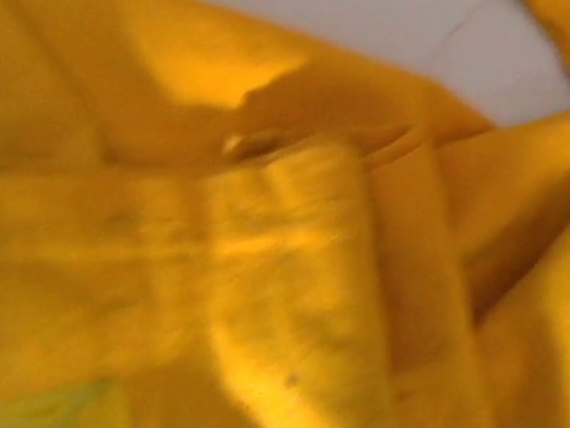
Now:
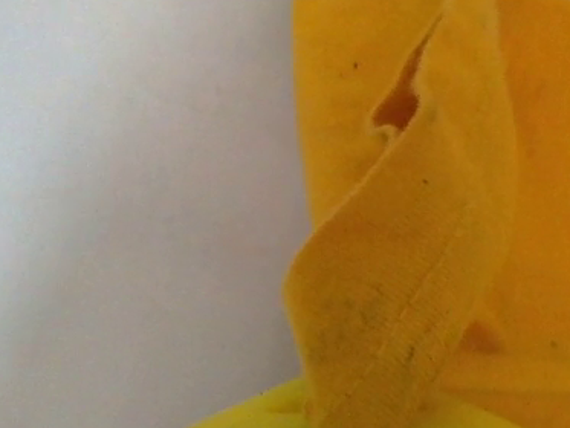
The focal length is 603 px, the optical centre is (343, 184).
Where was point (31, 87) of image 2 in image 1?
out of view
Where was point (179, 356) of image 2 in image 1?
out of view
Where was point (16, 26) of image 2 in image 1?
out of view
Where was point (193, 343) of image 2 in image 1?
out of view
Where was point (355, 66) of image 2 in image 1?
out of view
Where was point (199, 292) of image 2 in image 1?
out of view
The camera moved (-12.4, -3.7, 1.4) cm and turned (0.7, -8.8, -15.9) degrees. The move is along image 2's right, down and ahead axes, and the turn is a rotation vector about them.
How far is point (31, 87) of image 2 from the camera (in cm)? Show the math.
Match in image 1: out of view, so can't triangulate
Depth: about 17.0 cm
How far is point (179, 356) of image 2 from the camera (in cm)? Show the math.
Match in image 1: out of view, so can't triangulate
Depth: about 16.2 cm
